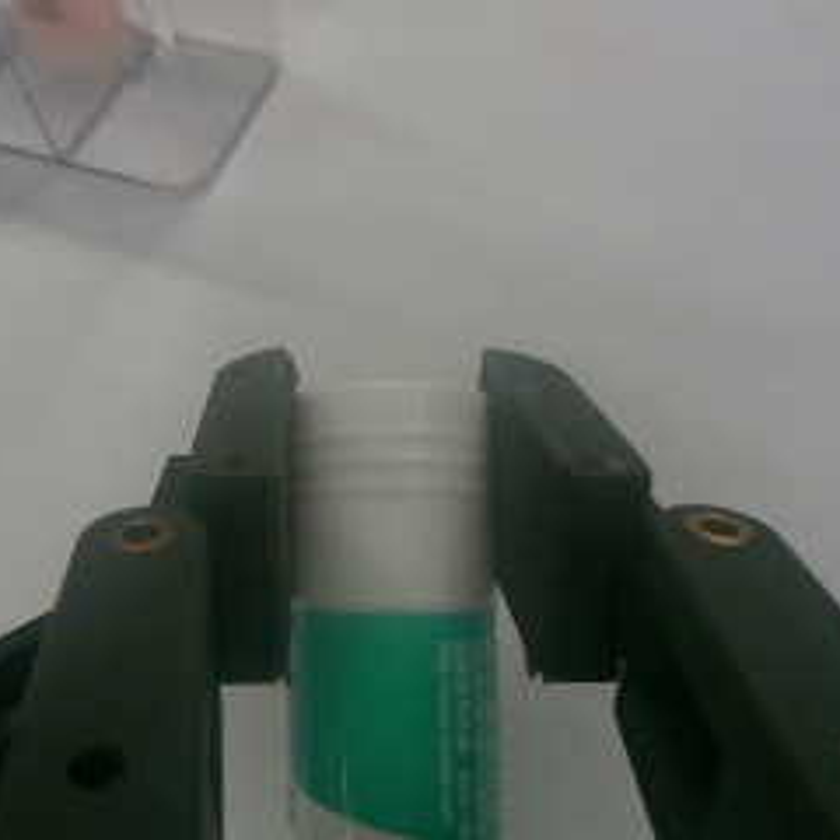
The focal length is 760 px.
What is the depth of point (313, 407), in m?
0.093
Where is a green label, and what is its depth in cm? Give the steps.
Pixel: (390, 670)
Opposite edges: (292, 724), (495, 724)
Apparent size = 495 − 292 = 203 px
Real size ≈ 2.4 cm
Depth = focal length × real size / apparent size = 760 × 2.4 / 203 = 9.0 cm
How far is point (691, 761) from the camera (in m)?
0.065
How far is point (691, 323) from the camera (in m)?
0.173
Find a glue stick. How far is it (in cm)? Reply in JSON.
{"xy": [390, 533], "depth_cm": 8.8}
